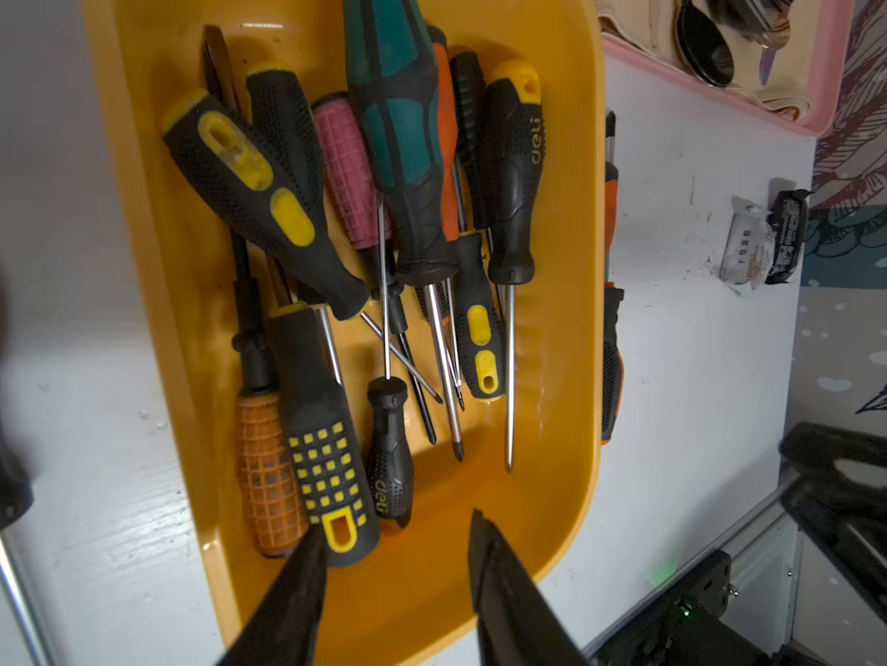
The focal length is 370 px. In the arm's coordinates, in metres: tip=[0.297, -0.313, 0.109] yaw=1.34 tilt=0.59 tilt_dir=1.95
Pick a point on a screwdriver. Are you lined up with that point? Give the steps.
Screwdriver: pixel (514, 123)
Going straight down, the gripper lands at: (339, 459)
Error right in the picture ≈ 0.078 m
Error up in the picture ≈ 0.118 m
Picture right, in the arm's axes = (cos(yaw), sin(yaw)) = (cos(1.34), sin(1.34)) = (0.229, 0.973)
Picture up, in the arm's axes = (-sin(yaw), cos(yaw)) = (-0.973, 0.229)
Move = error right × picture right + error up × picture up = 0.078 × (0.229, 0.973) + 0.118 × (-0.973, 0.229) = (-0.097, 0.103) m
Target = tip + move = (0.297, -0.313) + (-0.097, 0.103) = (0.200, -0.210) m
Length of the move = √((-0.097)² + 0.103²) = 0.141 m
Lined up (within 0.02 m)? 0.141 ≥ 0.02, so no
